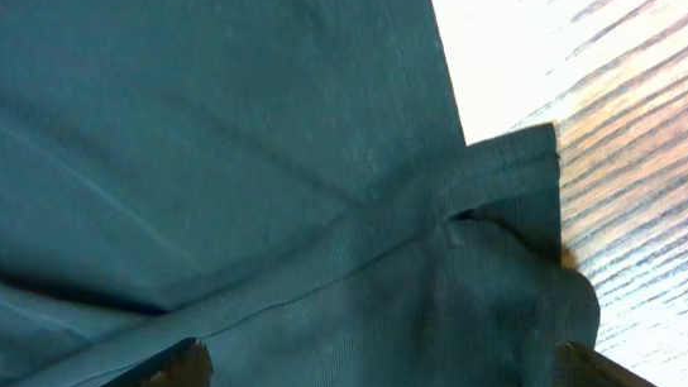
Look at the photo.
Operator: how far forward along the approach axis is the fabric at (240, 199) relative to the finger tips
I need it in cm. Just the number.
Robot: 10.3
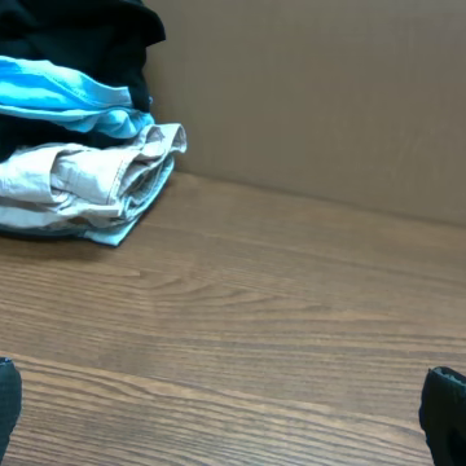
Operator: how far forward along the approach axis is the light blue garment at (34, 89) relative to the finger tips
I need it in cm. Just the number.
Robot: 28.9
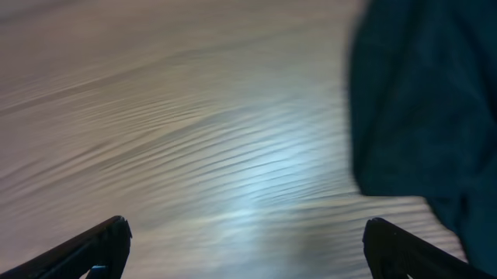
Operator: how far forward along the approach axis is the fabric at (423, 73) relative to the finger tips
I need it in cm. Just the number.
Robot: 19.1
